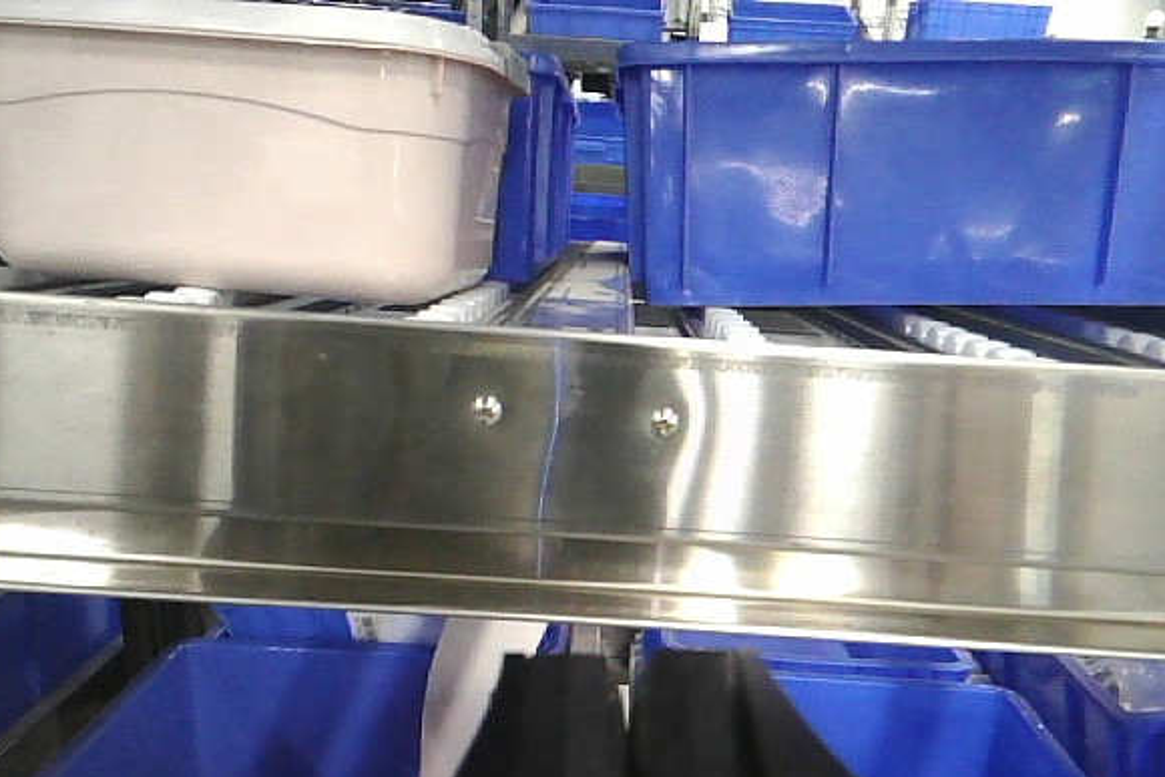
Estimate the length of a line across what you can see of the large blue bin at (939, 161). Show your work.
True span ≈ 16.7 cm
Opposite edges: (939, 43), (939, 304)
Apparent span = 304 - 43 = 261 px
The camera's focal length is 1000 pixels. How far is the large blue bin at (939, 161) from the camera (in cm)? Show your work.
Depth = focal length * true span / apparent span = 1000 * 16.7 / 261 = 64.0 cm
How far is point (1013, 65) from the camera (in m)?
0.64
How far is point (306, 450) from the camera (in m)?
0.33
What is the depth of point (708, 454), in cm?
32.5
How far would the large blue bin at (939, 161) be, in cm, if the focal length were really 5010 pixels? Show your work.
Depth = focal length * true span / apparent span = 5010 * 16.7 / 261 = 320.6 cm
